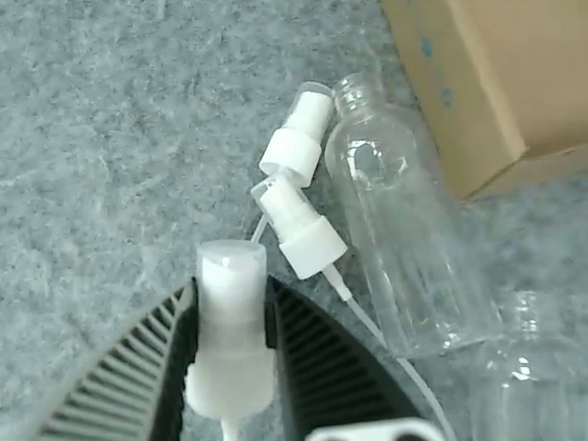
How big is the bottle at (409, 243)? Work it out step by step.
Physical span ~ 13.3 cm
Endpoints: (346, 77), (450, 349)
Span in pixels = sqrt((450 - 346)**2 + (349 - 77)**2) = 291 px
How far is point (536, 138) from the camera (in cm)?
21.5
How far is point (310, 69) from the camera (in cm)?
23.1
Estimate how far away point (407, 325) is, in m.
0.19
